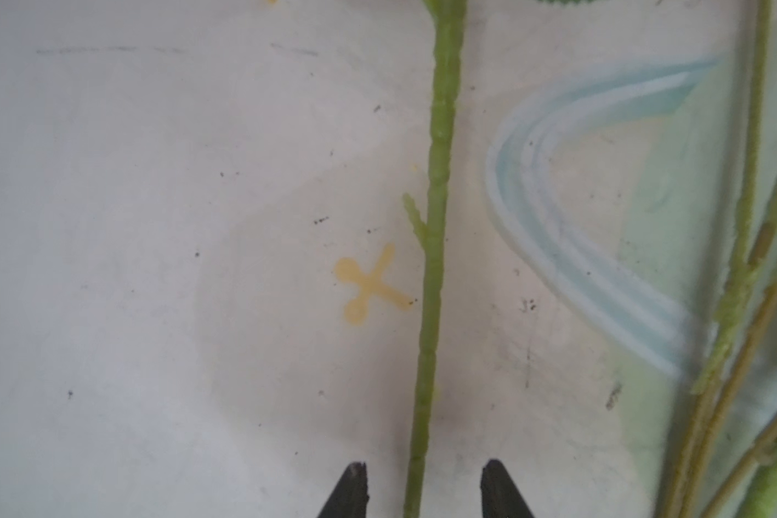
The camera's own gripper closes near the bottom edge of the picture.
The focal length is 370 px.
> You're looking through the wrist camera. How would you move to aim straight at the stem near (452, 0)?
Right 0.9 cm and up 10.6 cm
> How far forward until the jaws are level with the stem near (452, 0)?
6.7 cm
